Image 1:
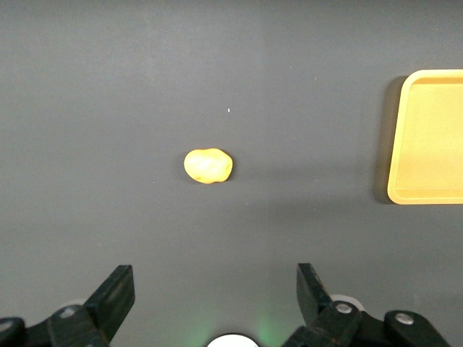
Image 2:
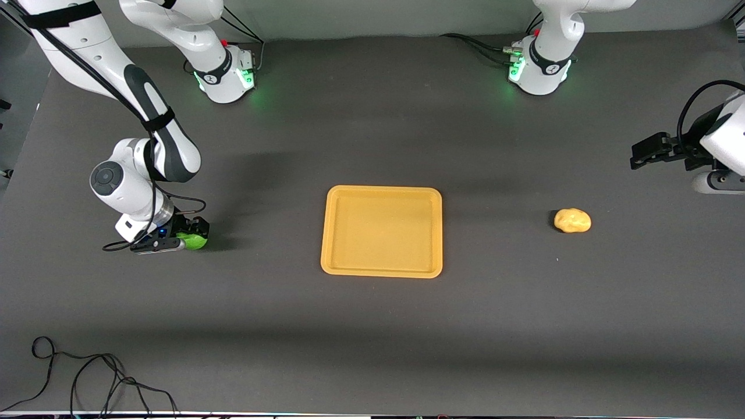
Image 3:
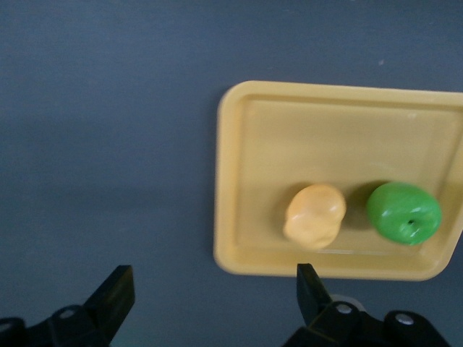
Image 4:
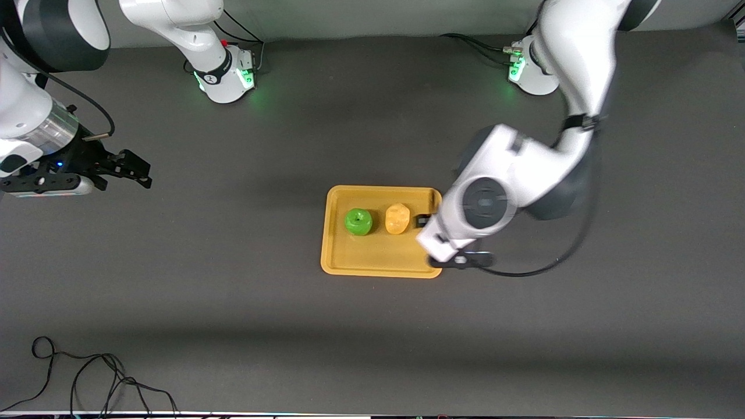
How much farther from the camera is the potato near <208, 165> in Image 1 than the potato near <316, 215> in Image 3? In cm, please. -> 17.9 centimetres
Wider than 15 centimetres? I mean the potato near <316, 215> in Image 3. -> No
